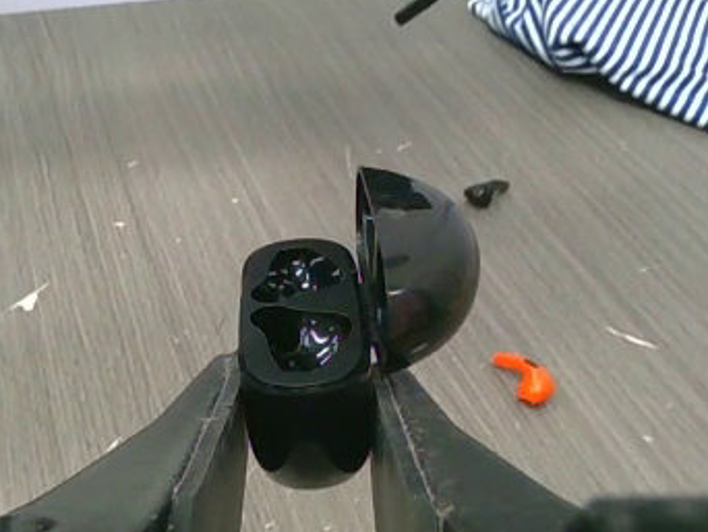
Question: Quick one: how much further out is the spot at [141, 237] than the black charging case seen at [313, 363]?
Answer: roughly 30.4 centimeters

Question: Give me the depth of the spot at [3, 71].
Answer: roughly 53.8 centimeters

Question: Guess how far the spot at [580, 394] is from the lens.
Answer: roughly 37.3 centimeters

